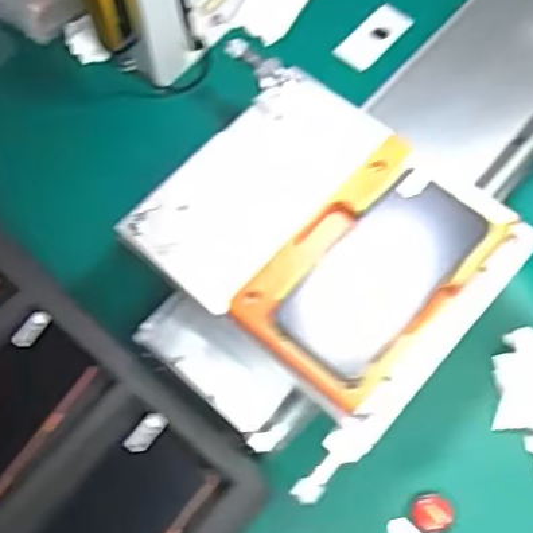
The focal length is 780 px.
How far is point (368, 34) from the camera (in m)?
0.789
